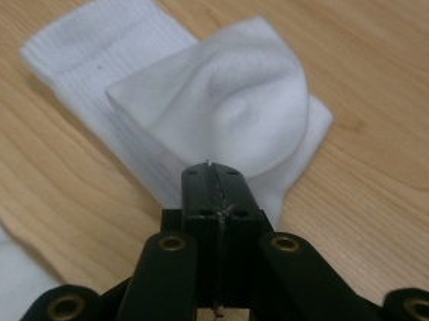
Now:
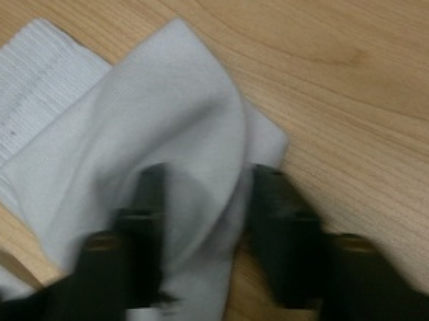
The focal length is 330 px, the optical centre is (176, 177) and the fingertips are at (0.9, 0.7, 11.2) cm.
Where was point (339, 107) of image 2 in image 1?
[344, 162]
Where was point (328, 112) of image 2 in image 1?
[335, 164]
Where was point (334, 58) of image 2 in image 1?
[342, 122]
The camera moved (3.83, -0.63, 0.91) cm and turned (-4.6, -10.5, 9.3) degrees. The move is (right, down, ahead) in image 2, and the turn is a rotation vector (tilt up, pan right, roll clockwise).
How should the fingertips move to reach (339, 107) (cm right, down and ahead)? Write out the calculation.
Same point in image 1: (344, 162)
Lens distortion: small
Without the rotation = (344, 162) rotated by (4.6, 10.5, -9.3) degrees = (423, 96)
Parallax in x = 423 - 339 = 84 px
Pixels from centre = 423 - 176 = 247 px
Depth = (focal length × move right - pixels from centre × move ahead) / parallax = (330 × 3.83 - 247 × 0.91) / 84 = (1263.9 - 224.77) / 84 = 1039.13 / 84 = 12.4 cm
Right of the camera = (x - centre x) × depth / focal length = (339 - 176) × 12.4 / 330 = 6.1 cm
Down from the camera = (y - centre y) × depth / focal length = (107 - 177) × 12.4 / 330 = -2.6 cm
From the fingertips = (right, down, depth) - fingertips = (6.1, -2.6, 12.4) - (0.9, 0.7, 11.2) = (5.2, -3.3, 1.2) cm
Between the fingers? no
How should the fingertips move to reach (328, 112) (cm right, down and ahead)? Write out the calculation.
Same point in image 1: (335, 164)
Lens distortion: small
Without the rotation = (335, 164) rotated by (4.6, 10.5, -9.3) degrees = (412, 100)
Parallax in x = 412 - 328 = 84 px
Pixels from centre = 412 - 176 = 236 px
Depth = (focal length × move right - pixels from centre × move ahead) / parallax = (330 × 3.83 - 236 × 0.91) / 84 = (1263.9 - 214.76) / 84 = 1049.14 / 84 = 12.5 cm
Right of the camera = (x - centre x) × depth / focal length = (328 - 176) × 12.5 / 330 = 5.8 cm
Down from the camera = (y - centre y) × depth / focal length = (112 - 177) × 12.5 / 330 = -2.5 cm
From the fingertips = (right, down, depth) - fingertips = (5.8, -2.5, 12.5) - (0.9, 0.7, 11.2) = (4.9, -3.2, 1.3) cm
Between the fingers? no
